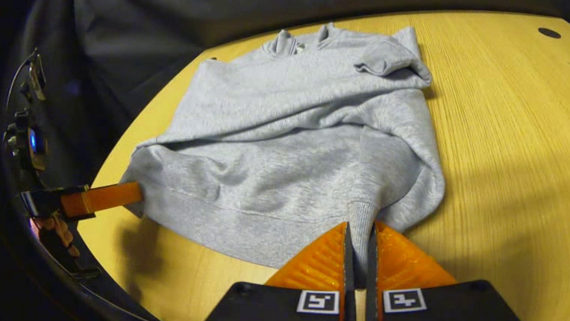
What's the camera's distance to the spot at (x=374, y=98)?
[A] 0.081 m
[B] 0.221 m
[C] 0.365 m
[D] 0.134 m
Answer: [B] 0.221 m
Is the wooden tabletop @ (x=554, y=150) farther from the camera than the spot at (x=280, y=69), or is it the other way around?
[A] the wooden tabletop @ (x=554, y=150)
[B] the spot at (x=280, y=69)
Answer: [B] the spot at (x=280, y=69)
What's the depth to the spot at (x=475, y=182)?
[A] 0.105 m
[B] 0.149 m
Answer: [B] 0.149 m
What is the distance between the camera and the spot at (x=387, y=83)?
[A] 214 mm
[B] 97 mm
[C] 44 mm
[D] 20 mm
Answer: [A] 214 mm
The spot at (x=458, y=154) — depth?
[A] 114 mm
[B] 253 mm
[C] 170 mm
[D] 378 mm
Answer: [C] 170 mm
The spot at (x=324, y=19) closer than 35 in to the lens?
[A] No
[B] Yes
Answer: [B] Yes
